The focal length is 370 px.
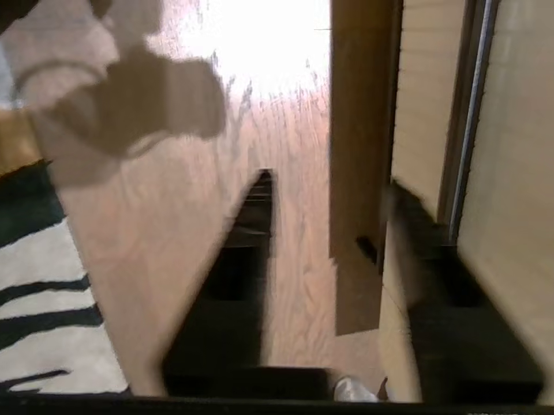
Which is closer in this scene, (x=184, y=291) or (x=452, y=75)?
(x=452, y=75)

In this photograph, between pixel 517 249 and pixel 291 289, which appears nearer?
pixel 517 249

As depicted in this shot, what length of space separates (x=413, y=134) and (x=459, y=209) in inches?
4.60

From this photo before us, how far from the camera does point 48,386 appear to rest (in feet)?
2.109

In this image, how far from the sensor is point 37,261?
0.554 metres

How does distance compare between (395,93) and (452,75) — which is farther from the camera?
(395,93)

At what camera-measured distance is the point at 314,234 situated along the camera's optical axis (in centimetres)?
62.6

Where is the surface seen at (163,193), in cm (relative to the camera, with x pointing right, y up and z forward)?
(-16.2, 2.0, 54.9)

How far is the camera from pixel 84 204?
53.5cm

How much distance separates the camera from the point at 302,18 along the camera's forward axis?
48.3 cm

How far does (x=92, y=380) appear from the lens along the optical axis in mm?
660

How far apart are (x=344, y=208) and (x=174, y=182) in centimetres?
27.0

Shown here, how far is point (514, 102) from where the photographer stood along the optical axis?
242 mm

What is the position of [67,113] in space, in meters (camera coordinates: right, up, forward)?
(-0.264, 0.119, 0.486)

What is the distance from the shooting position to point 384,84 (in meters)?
0.538

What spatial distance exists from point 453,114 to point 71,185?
481 mm

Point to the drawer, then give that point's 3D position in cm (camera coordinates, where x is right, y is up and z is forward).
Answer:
(532, 144), at (16.5, 4.0, 23.0)

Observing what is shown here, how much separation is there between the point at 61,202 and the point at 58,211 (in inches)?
0.62
